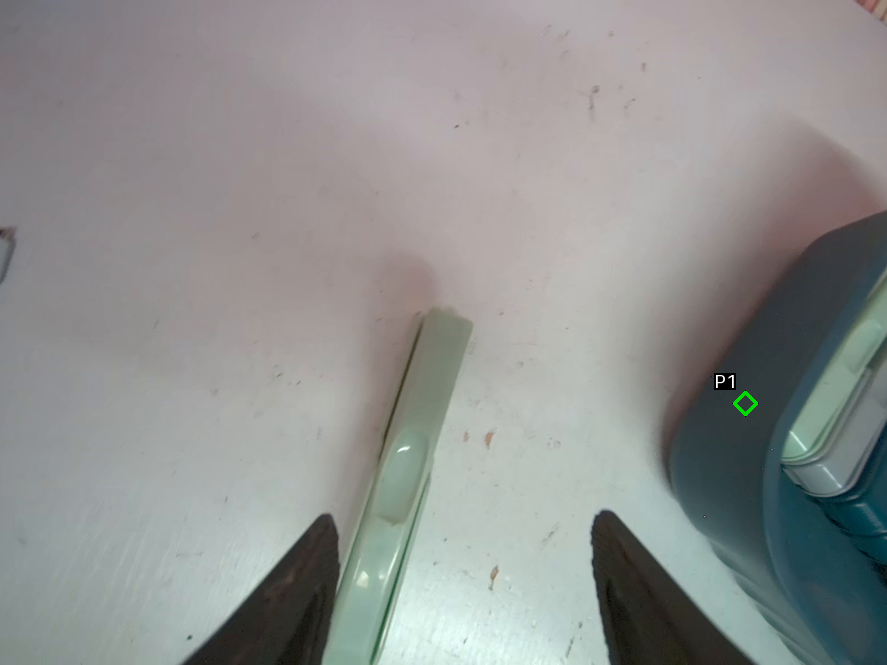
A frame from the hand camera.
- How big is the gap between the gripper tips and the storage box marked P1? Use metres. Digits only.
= 0.159
